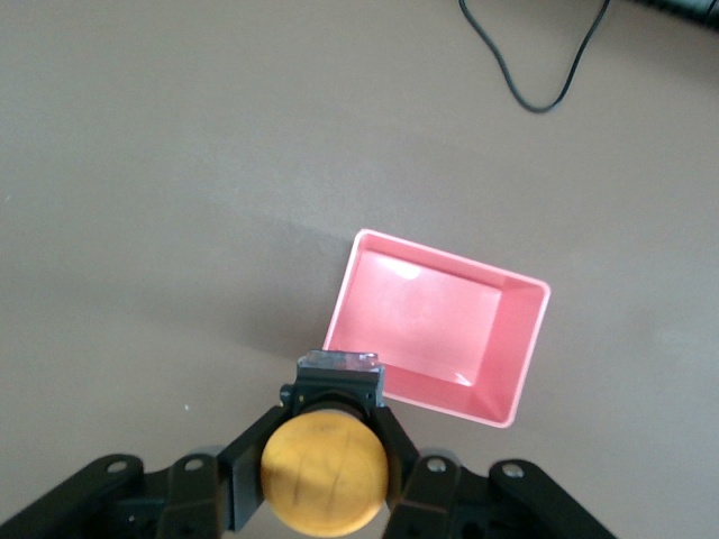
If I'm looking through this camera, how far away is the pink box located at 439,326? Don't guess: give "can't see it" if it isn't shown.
14.6 inches
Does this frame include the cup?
nope
